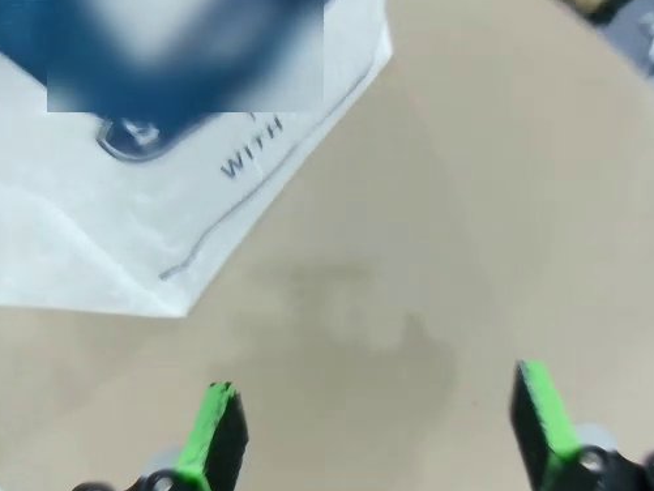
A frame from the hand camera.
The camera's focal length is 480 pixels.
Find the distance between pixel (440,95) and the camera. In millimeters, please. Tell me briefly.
That's 355mm.

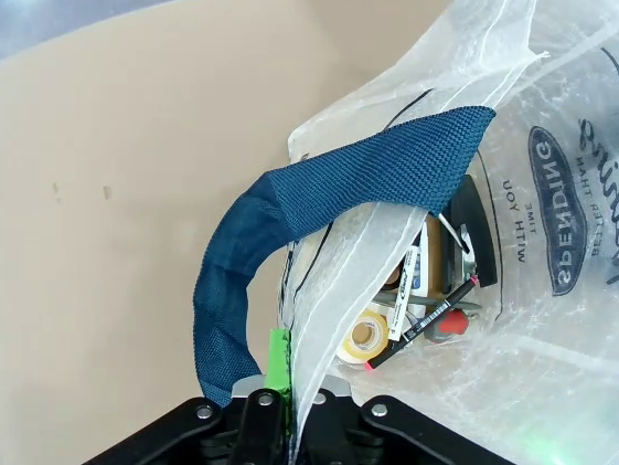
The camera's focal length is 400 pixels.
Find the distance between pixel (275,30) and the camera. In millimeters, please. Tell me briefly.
That's 396mm.

